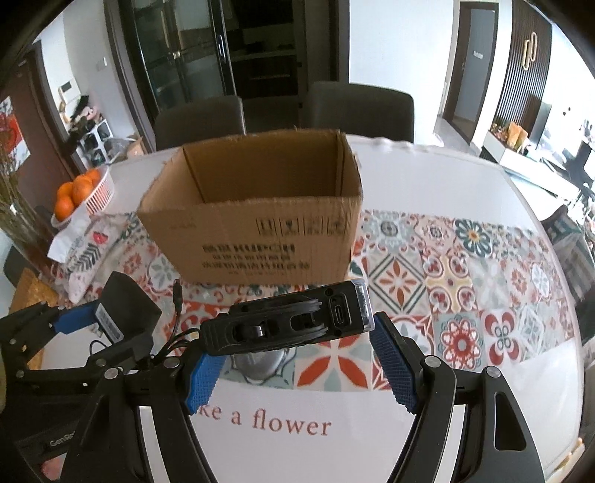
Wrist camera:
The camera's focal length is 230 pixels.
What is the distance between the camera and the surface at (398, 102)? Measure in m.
0.591 meters

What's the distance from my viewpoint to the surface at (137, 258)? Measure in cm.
36.2 centimeters

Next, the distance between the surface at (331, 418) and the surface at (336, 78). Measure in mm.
1538 millimeters

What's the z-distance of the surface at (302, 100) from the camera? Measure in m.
1.396 meters

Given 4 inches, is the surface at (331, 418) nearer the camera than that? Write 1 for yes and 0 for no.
0

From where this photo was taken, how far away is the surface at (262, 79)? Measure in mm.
2506 millimeters

